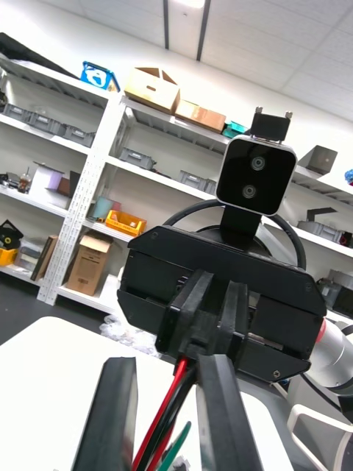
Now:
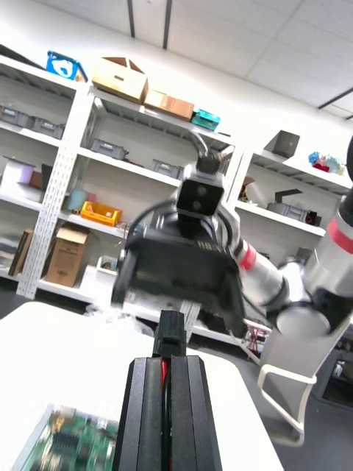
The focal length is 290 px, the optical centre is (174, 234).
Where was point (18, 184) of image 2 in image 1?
[46, 189]
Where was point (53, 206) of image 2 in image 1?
[78, 213]
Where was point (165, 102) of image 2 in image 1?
[197, 113]
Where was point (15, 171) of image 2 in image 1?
[44, 176]
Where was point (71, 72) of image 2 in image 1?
[104, 82]
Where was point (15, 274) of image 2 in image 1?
[37, 279]
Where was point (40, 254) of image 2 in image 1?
[63, 260]
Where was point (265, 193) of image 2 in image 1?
[296, 210]
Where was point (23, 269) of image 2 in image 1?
[45, 275]
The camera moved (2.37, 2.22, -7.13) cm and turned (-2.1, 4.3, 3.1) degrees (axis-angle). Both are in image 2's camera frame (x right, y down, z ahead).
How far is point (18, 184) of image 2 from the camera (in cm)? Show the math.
In image 1: (46, 189)
Lens distortion: small
Corrected for the turn = (46, 189) rotated by (2.1, -4.3, -3.1) degrees = (15, 184)
Shift in x = 15 - 18 = -3 px, too small to triangulate
Depth ≈ 230.6 cm
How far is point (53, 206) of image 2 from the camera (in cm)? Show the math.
In image 1: (78, 213)
Lens distortion: small
Corrected for the turn = (78, 213) rotated by (2.1, -4.3, -3.1) degrees = (52, 208)
Shift in y = 208 - 206 = 2 px, too small to triangulate
Depth ≈ 215.0 cm
